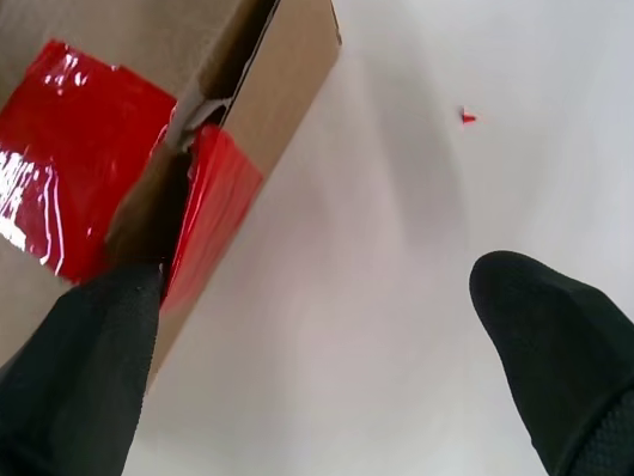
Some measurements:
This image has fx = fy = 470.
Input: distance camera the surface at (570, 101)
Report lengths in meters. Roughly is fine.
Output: ~0.14 meters
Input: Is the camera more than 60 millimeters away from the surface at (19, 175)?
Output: yes
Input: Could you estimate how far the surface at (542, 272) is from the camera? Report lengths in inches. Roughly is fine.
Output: ~3 inches
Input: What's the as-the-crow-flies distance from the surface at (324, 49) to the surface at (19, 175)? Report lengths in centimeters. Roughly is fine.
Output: ~9 centimeters
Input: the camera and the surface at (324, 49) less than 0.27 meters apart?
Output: yes
